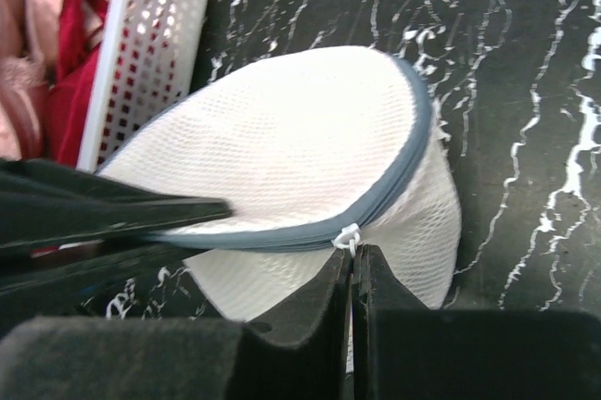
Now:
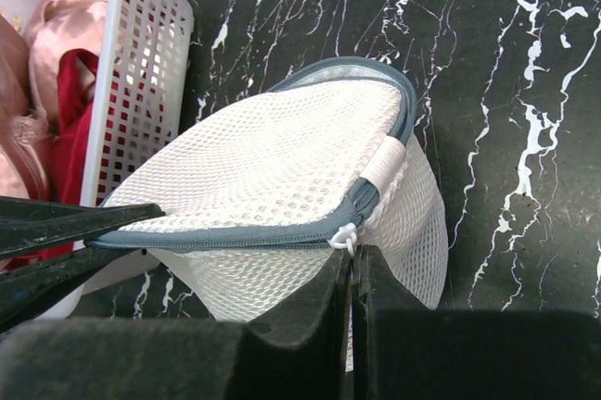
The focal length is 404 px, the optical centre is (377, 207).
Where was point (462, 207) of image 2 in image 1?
[501, 201]
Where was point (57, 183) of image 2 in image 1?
[52, 136]
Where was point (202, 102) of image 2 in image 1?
[217, 63]
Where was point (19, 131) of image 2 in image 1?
[11, 74]
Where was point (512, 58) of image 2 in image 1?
[570, 44]
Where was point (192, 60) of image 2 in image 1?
[209, 16]
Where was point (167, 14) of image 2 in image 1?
out of view
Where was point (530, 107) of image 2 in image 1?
[587, 100]
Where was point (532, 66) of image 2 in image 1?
[593, 54]
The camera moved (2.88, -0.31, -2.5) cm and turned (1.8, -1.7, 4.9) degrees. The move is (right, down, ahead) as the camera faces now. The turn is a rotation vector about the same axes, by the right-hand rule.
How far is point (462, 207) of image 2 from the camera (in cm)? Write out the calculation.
Match in image 1: (501, 201)
Lens distortion: small
With the camera's turn undone = (501, 201) rotated by (-1.8, 1.7, -4.9) degrees = (514, 202)
Disparity in x = 514 - 462 = 52 px
Pixels from centre = 514 - 377 = 137 px
Depth = (focal length × move right - pixels from centre × move ahead) / disparity = (404 × 2.88 - 137 × (-2.5)) / 52 = (1163.52 - (-342.5)) / 52 = 1506.02 / 52 = 29.0 cm
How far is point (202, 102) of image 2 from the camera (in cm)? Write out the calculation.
Match in image 1: (217, 63)
Lens distortion: small
With the camera's turn undone = (217, 63) rotated by (-1.8, 1.7, -4.9) degrees = (221, 92)
Disparity in x = 221 - 202 = 19 px
Pixels from centre = 221 - 377 = -156 px
Depth = (focal length × move right - pixels from centre × move ahead) / disparity = (404 × 2.88 - (-156) × (-2.5)) / 19 = (1163.52 - 390) / 19 = 773.52 / 19 = 40.7 cm
